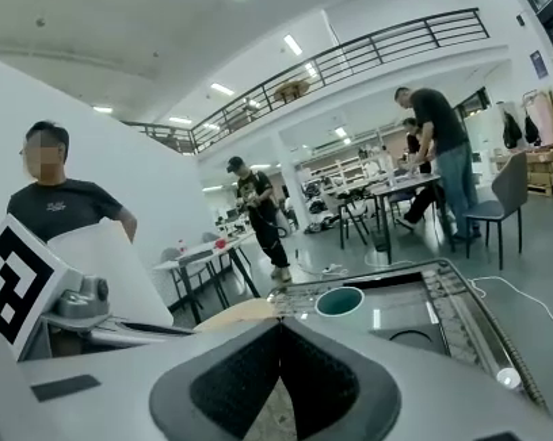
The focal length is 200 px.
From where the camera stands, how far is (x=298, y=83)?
4.045 metres

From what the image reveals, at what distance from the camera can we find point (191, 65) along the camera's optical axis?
453.5 centimetres

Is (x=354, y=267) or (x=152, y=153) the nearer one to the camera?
(x=354, y=267)

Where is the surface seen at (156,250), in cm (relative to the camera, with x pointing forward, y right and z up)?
(226.8, -144.5, -37.0)

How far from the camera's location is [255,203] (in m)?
2.251

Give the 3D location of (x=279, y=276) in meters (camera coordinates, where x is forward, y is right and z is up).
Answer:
(2.463, 0.040, -0.689)

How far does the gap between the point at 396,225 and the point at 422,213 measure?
713mm

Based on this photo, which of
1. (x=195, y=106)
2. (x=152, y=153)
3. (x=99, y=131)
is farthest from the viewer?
(x=195, y=106)

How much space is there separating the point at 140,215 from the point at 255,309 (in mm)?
2317

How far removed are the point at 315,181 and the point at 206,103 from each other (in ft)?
17.359

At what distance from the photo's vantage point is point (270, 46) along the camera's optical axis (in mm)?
4802

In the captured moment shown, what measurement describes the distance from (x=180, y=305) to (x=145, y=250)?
30.89 inches

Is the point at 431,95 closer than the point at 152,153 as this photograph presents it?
Yes

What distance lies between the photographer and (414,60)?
9.070 feet

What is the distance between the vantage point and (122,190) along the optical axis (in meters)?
2.018

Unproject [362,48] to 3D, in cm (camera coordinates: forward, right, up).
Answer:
(327.4, 175.6, 355.1)

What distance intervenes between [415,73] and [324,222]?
3418 millimetres

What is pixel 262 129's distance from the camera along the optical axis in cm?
436.9

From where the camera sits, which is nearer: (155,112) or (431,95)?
(431,95)

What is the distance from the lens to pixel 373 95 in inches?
135.60

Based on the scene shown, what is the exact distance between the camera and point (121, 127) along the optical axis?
212.8 cm

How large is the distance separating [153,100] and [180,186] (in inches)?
183.36

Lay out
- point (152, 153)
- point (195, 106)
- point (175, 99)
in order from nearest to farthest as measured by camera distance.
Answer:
point (152, 153), point (175, 99), point (195, 106)
